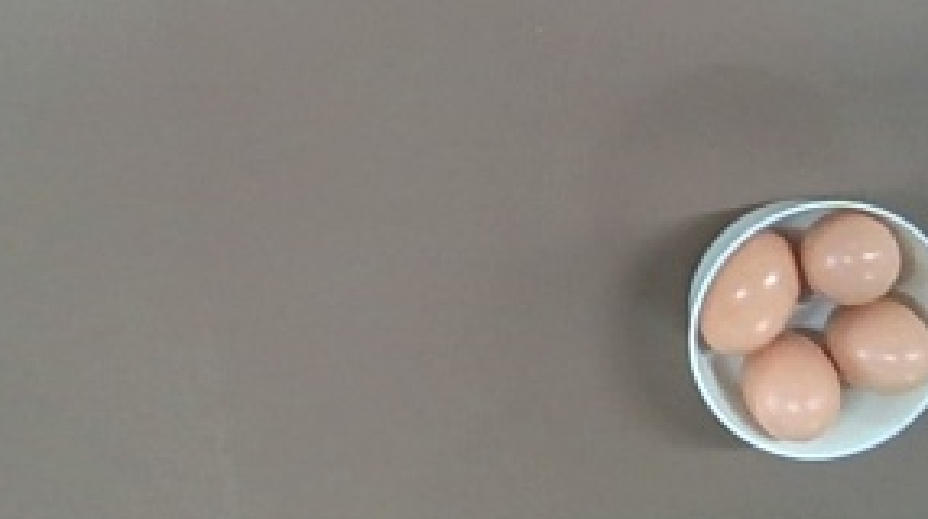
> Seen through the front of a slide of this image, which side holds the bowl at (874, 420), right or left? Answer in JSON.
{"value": "right"}
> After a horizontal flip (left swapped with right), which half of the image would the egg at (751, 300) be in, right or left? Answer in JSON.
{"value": "left"}
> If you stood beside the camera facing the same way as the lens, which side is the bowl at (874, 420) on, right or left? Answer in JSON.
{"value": "right"}
